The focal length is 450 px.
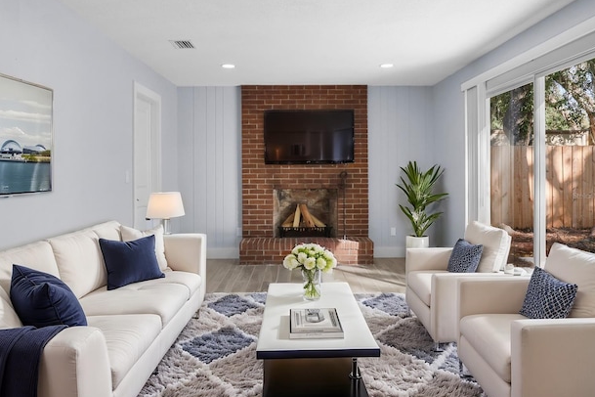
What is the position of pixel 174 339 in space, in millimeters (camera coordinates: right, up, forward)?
(-855, -980, 3113)

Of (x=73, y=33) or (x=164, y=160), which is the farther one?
(x=164, y=160)

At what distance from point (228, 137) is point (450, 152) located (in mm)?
3142

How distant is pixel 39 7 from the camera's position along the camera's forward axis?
3.02 metres

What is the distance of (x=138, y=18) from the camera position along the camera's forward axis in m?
3.63

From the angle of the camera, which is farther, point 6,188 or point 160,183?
point 160,183

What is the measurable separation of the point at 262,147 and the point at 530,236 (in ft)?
12.4

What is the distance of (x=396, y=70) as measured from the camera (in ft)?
18.3

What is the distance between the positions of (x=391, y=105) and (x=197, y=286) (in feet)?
13.8

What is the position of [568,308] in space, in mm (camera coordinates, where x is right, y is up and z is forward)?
(1399, -568, 2328)

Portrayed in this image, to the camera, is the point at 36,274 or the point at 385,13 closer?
the point at 36,274

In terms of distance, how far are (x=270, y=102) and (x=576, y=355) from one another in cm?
523

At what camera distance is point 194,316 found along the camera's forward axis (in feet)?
12.8

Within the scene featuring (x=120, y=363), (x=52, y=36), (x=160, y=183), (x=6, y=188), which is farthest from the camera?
(x=160, y=183)

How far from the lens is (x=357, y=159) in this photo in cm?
661

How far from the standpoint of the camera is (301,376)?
2381 millimetres

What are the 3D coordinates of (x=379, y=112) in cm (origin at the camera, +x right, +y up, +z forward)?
(122, 127, 665)

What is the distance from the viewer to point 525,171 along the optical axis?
4115 millimetres

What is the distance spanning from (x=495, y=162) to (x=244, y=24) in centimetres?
296

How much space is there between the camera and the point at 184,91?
657cm

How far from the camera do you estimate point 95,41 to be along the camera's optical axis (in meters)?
3.86

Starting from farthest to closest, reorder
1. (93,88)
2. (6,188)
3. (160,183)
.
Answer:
1. (160,183)
2. (93,88)
3. (6,188)

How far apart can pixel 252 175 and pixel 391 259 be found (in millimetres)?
2372
